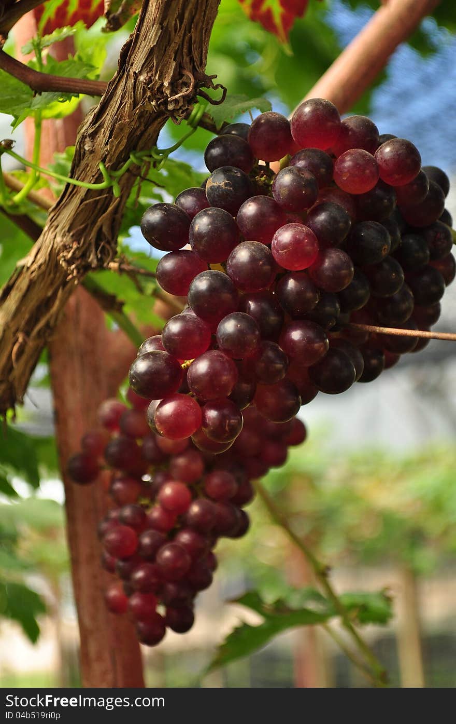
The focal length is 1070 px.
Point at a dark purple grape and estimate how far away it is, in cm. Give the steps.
Location: (166, 227)
Edge pixels: (145, 210), (187, 243)
Size in the image = sqrt((187 - 145)**2 + (243 - 210)**2) = 53 px
Physical size ~ 2.0 cm
Distance from the camera = focal length * physical size / size in the image = 1070 * 2.0 / 53 = 40.4 cm
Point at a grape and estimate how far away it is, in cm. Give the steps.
Location: (212, 296)
Edge pixels: (206, 271), (216, 327)
Size in the image = sqrt((216 - 206)**2 + (327 - 271)**2) = 57 px
Physical size ~ 2.0 cm
Distance from the camera = focal length * physical size / size in the image = 1070 * 2.0 / 57 = 37.5 cm
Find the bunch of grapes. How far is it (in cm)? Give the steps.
Location: (170, 507)
Edge pixels: (137, 635), (250, 409)
Size in the image = sqrt((250 - 137)**2 + (635 - 409)**2) = 253 px
Physical size ~ 12.9 cm
Distance from the camera = focal length * physical size / size in the image = 1070 * 12.9 / 253 = 54.6 cm
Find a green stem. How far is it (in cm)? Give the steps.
Location: (326, 587)
Edge pixels: (256, 481), (386, 684)
Size in the image = sqrt((386 - 256)**2 + (684 - 481)**2) = 241 px
Physical size ~ 14.5 cm
Distance from the camera = focal length * physical size / size in the image = 1070 * 14.5 / 241 = 64.4 cm
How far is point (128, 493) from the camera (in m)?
0.560
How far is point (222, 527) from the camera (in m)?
0.540
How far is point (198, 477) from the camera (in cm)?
53.4
